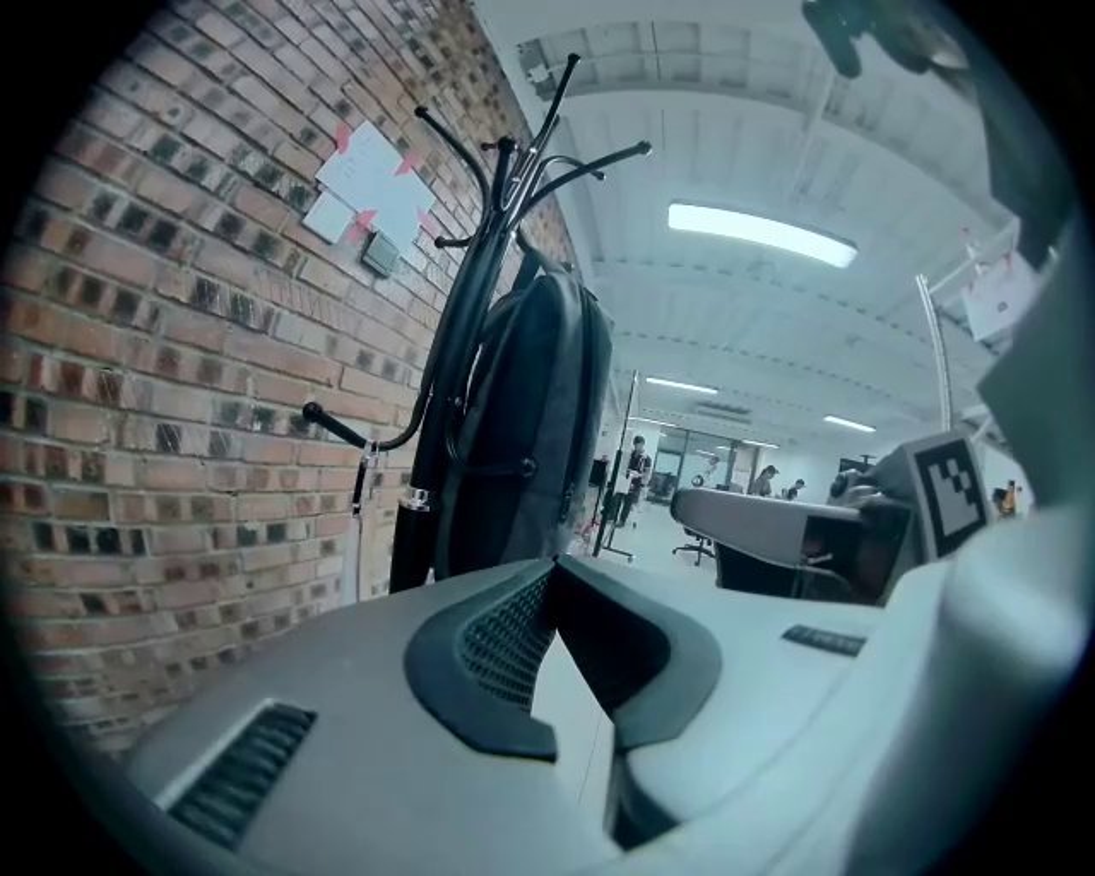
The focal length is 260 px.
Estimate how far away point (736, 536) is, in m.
0.112
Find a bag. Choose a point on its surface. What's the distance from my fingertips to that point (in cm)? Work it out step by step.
Where the fingertips would meet: at (568, 553), depth ≈ 11.0 cm
Bag: at (531, 426), depth ≈ 24.8 cm
Forward = object depth − fingertip depth = 24.8 − 11.0 = 13.8 cm
Right of the fingertips ≈ -2.7 cm
Down from the fingertips ≈ -6.2 cm
Straight-line distance = √(forward² + right² + down²) = √(13.8² + (-2.7)² + (-6.2)²) = 15.4 cm
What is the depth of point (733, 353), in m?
3.033
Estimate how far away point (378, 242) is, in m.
0.451
